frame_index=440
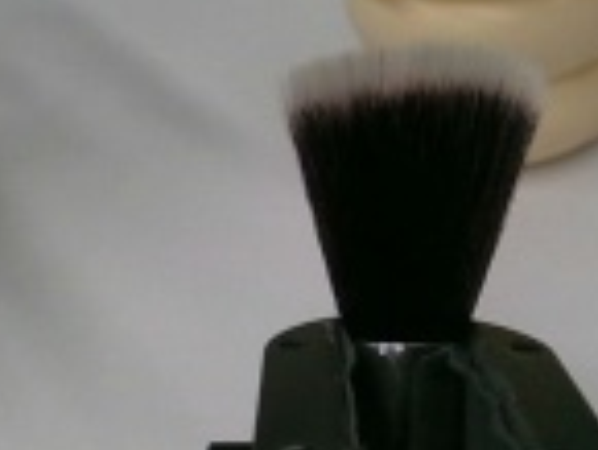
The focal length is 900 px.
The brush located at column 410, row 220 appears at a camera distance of 0.08 m.
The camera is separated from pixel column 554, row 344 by 0.25 m.
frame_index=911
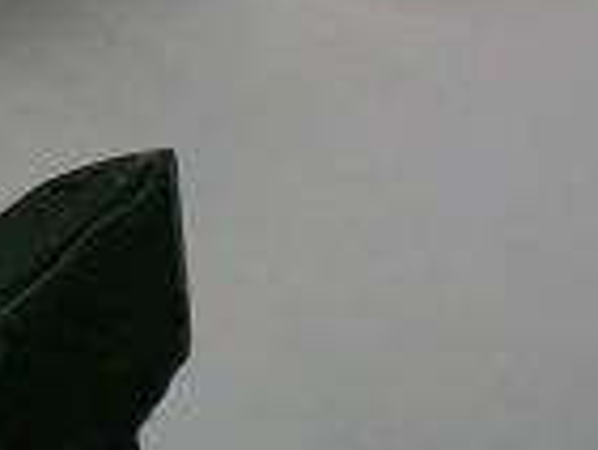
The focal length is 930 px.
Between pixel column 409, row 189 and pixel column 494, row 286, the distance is 0.05 m.
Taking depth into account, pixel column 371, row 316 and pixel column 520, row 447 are 0.05 m apart.
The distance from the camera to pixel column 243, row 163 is 0.29 m.
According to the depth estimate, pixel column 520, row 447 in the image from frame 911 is 0.19 m from the camera.
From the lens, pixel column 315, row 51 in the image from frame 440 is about 0.39 m away.
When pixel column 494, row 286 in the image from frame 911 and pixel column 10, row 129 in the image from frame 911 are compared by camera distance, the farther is pixel column 10, row 129 in the image from frame 911.
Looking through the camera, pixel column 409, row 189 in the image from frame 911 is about 0.26 m away.
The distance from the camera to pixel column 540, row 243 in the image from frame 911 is 0.23 m.
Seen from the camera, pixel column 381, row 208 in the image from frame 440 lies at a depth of 0.08 m.
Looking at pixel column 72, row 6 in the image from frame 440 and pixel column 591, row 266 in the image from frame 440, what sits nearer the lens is pixel column 591, row 266 in the image from frame 440.
